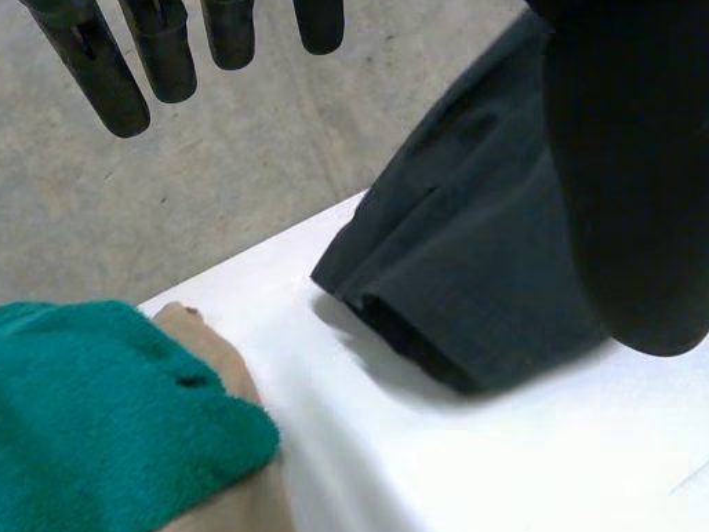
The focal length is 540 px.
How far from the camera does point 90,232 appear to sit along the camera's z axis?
601 millimetres

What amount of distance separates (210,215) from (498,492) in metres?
0.502

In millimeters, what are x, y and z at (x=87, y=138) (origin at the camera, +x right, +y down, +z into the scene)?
(-290, -139, 575)

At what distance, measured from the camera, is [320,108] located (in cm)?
67.7

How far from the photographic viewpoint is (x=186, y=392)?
300mm

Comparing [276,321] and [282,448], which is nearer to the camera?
[282,448]

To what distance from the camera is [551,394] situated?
284mm

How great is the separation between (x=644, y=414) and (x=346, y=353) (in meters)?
0.187

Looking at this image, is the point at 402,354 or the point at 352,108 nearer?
the point at 402,354

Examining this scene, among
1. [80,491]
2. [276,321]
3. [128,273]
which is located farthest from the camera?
[128,273]

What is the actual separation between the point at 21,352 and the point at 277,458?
0.150 metres

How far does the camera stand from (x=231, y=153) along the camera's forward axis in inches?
25.39

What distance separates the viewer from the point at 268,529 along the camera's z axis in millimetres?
260

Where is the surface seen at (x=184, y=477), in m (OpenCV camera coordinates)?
(-0.087, 0.108, 0.273)

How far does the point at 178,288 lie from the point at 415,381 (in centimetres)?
39.9

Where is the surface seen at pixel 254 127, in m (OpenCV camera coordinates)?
(-0.121, -0.168, 0.648)

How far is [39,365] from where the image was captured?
0.278 meters

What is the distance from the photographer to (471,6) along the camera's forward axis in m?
0.725

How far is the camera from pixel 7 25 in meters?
0.517

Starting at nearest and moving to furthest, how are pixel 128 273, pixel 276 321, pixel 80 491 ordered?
pixel 80 491, pixel 276 321, pixel 128 273

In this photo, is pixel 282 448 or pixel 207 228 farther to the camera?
pixel 207 228

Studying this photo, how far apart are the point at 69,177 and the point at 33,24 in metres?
0.156

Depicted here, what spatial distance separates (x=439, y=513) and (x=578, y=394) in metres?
0.095
